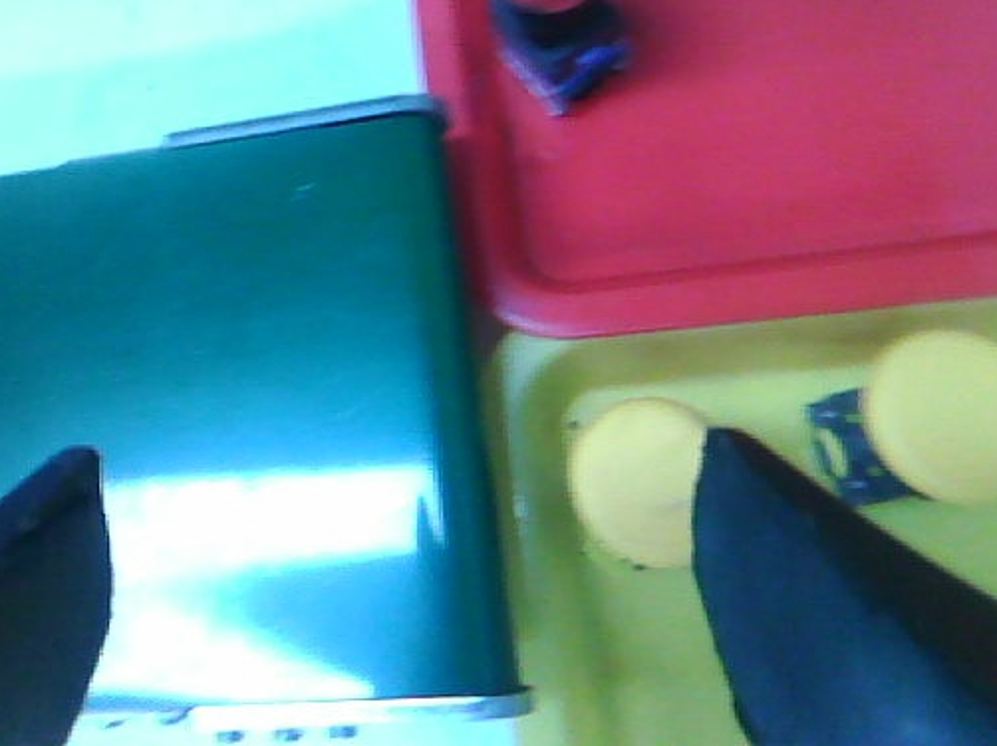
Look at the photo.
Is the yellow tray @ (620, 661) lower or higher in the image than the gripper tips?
lower

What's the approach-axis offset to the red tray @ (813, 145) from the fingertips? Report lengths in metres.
roughly 0.207 metres

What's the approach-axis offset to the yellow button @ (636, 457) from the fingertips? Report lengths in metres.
roughly 0.098 metres

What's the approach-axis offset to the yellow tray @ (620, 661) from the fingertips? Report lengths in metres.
roughly 0.127 metres

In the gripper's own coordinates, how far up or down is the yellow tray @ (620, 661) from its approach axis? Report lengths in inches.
5.6 inches down

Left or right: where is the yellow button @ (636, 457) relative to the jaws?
right

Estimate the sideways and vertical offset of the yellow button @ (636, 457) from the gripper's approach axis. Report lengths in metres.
0.052 metres right / 0.054 metres down

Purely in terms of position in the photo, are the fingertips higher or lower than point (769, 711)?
higher

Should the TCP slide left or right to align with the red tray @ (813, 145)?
right

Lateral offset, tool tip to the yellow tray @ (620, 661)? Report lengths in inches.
2.4 inches right

